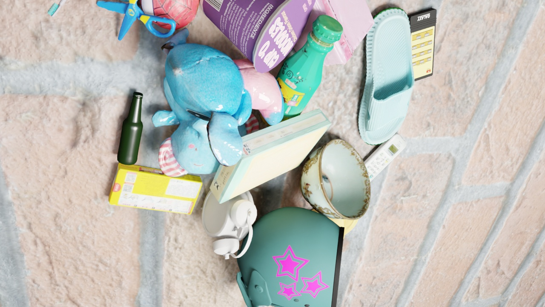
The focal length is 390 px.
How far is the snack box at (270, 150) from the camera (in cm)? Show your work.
Endpoints: (212, 180), (330, 123)
Real size ~ 22.5 cm
Apparent size = sqrt((330 - 212)**2 + (180 - 123)**2) = 131 px
Distance = focal length * real size / apparent size = 390 * 22.5 / 131 = 67.0 cm
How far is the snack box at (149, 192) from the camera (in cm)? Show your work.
Endpoints: (112, 183), (198, 196)
Real size ~ 15.9 cm
Apparent size = sqrt((198 - 112)**2 + (196 - 183)**2) = 87 px
Distance = focal length * real size / apparent size = 390 * 15.9 / 87 = 71.3 cm
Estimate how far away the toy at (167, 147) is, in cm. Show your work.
Endpoints: (158, 153), (255, 130)
Real size ~ 16.4 cm
Apparent size = sqrt((255 - 158)**2 + (153 - 130)**2) = 100 px
Distance = focal length * real size / apparent size = 390 * 16.4 / 100 = 64.0 cm
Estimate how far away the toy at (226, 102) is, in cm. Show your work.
Endpoints: (186, 28), (186, 174)
Real size ~ 21.2 cm
Apparent size = 174 - 28 = 146 px
Distance = focal length * real size / apparent size = 390 * 21.2 / 146 = 56.6 cm
